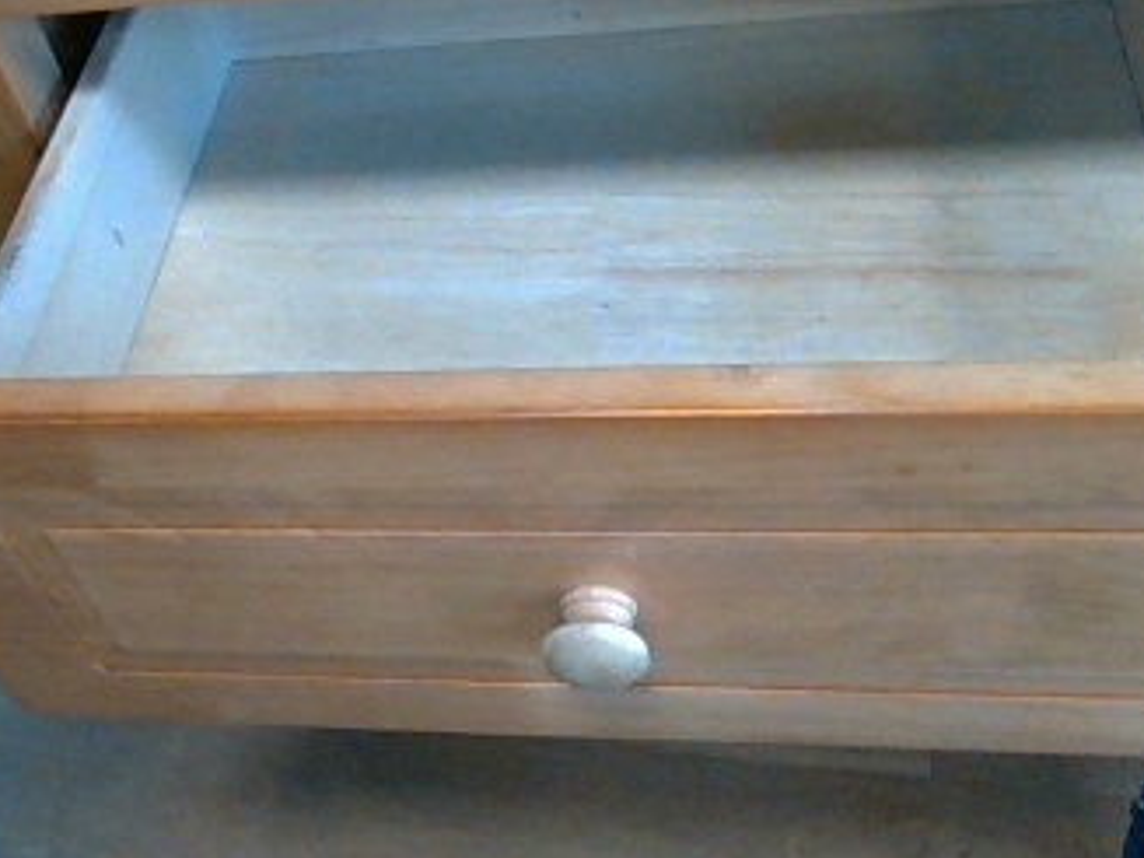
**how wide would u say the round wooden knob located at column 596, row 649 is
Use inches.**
0.9 inches

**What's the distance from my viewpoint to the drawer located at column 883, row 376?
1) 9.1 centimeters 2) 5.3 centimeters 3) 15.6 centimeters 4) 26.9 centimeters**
4

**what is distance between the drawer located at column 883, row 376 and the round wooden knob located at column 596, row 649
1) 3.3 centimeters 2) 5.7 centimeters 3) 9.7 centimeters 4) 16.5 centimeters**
3

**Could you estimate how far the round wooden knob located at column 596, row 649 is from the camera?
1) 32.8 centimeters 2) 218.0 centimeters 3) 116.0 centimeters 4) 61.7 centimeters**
1

